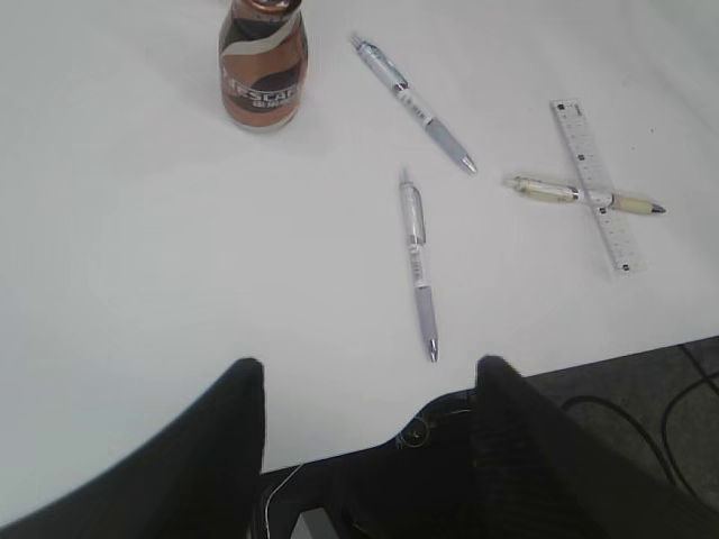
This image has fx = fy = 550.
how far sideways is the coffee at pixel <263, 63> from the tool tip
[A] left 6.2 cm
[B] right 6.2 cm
[A] left 6.2 cm
